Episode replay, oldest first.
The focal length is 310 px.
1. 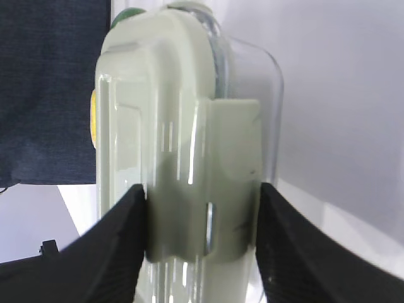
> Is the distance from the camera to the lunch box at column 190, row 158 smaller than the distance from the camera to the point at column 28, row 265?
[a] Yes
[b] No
a
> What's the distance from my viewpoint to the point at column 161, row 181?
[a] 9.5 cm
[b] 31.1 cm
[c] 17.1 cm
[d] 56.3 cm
a
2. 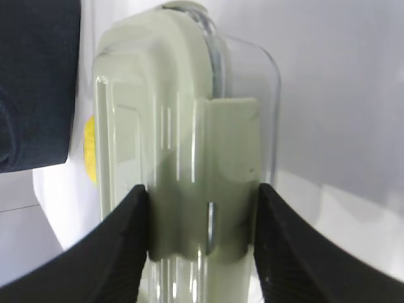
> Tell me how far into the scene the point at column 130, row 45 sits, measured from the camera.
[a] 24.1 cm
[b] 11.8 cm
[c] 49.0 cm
b
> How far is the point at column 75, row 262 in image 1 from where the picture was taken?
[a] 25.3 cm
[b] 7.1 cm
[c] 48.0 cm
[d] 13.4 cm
b
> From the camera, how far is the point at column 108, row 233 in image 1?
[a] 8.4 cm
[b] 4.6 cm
a
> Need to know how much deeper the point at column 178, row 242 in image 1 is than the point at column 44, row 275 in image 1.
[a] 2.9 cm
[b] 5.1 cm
a
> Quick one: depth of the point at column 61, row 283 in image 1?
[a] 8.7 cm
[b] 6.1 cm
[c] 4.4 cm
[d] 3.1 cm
b
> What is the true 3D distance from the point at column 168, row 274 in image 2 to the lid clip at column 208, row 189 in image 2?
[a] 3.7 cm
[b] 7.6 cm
a
